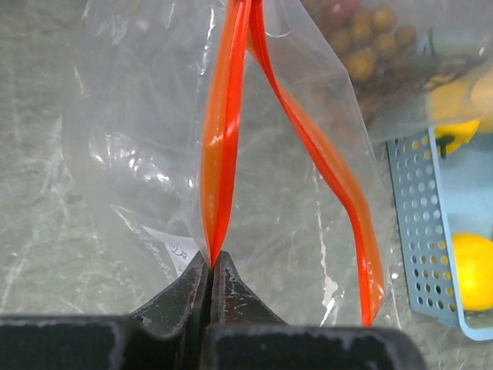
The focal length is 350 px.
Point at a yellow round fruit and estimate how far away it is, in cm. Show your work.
Position in the image: (484, 269)
Edges: (480, 236), (492, 308)
Size in pixels = sqrt((492 - 480)^2 + (308 - 236)^2) = 73 px
Physical size: about 7.0 cm
Depth = focal length * physical size / size in pixels = 350 * 7.0 / 73 = 33.6 cm
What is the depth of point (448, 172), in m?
0.418
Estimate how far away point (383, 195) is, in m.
0.403
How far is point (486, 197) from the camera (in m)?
0.422
